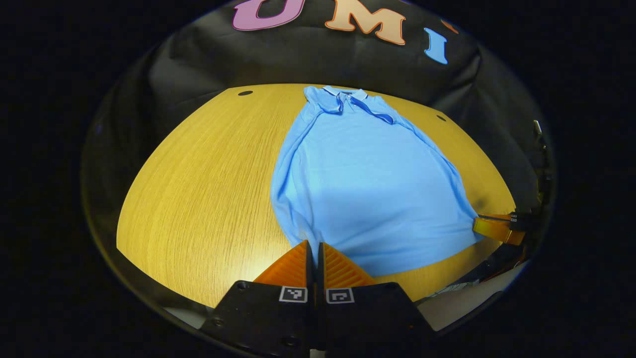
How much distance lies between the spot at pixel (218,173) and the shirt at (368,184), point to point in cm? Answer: approximately 22.0 cm
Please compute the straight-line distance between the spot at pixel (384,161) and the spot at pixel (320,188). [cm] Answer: approximately 12.7 cm
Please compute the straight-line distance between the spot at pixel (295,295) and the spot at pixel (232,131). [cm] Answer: approximately 32.9 cm
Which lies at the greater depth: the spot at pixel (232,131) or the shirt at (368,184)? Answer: the spot at pixel (232,131)
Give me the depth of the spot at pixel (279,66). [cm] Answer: approximately 45.0 cm
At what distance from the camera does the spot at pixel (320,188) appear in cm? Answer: approximately 20.0 cm
